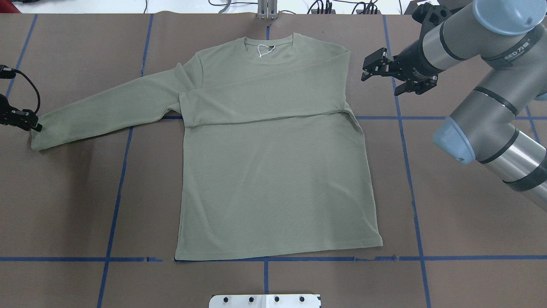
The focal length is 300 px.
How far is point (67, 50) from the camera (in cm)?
97.6
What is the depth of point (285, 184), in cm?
82.6
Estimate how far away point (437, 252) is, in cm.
76.8
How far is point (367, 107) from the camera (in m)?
0.918
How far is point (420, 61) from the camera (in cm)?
53.3
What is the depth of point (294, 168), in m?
0.844
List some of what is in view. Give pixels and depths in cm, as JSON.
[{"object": "olive green long-sleeve shirt", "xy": [272, 164], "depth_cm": 85.0}, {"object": "aluminium frame post", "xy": [267, 9], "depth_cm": 99.2}]
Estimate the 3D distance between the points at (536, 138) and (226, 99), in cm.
93.9
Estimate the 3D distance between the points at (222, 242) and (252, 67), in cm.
54.3
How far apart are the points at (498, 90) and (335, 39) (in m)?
0.639
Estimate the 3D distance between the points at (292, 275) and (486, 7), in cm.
65.3
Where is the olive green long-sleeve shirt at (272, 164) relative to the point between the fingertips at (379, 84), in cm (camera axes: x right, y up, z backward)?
-25.2, -19.2, -14.9
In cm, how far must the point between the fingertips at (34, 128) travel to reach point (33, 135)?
3.2
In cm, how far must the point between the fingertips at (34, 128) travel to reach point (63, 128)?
8.5
